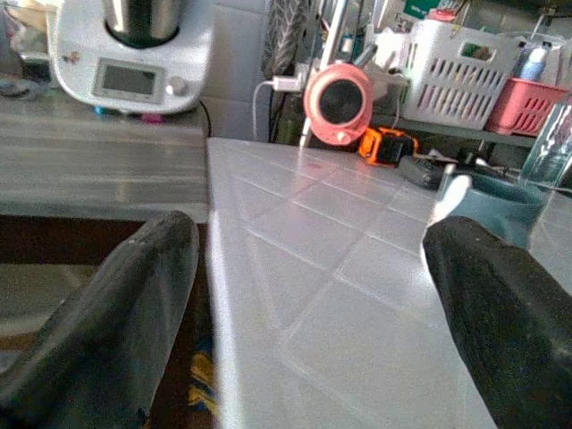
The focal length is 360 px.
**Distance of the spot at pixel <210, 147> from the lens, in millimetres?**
Approximately 617 millimetres.

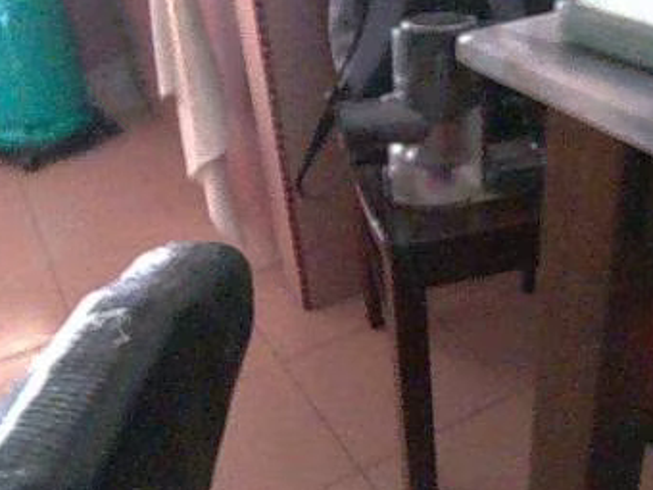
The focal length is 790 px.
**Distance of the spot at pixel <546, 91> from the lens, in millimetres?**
Approximately 359 millimetres.

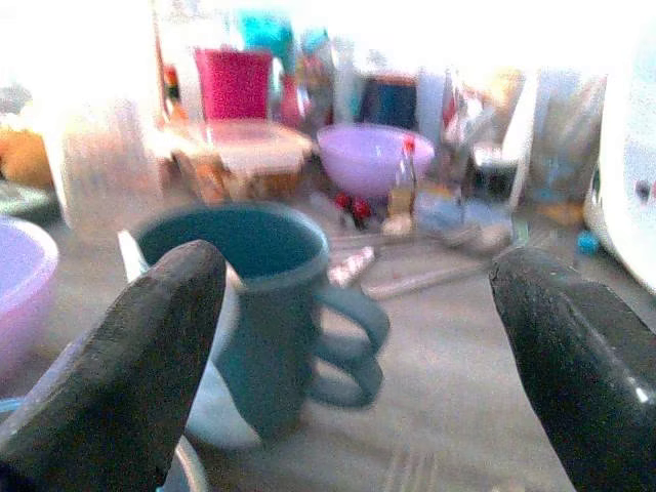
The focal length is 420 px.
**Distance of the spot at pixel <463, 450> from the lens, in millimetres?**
Approximately 186 millimetres.

